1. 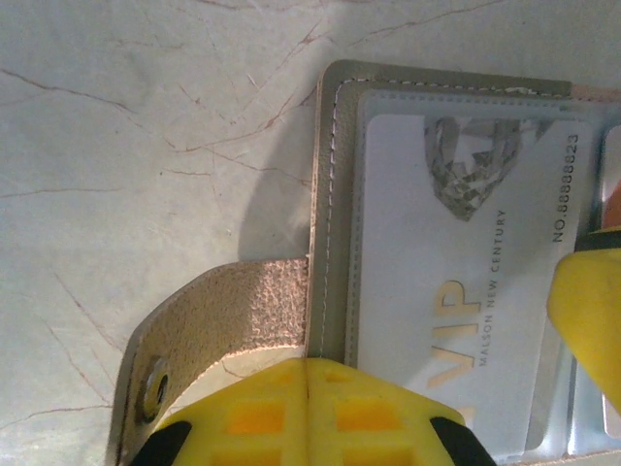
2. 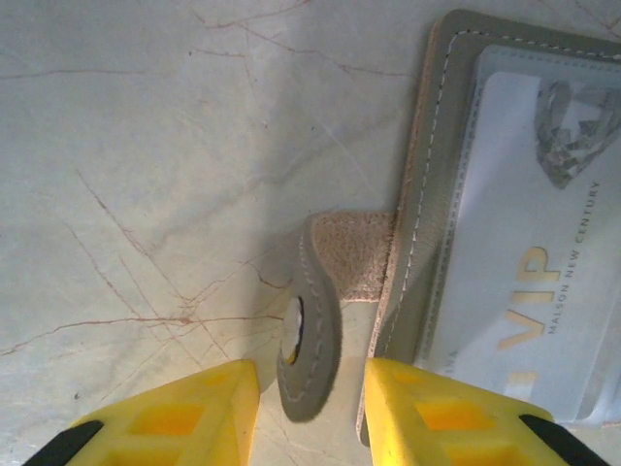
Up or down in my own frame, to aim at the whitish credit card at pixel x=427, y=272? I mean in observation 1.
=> up
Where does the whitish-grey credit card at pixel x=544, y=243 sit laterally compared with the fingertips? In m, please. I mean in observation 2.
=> right: 0.056
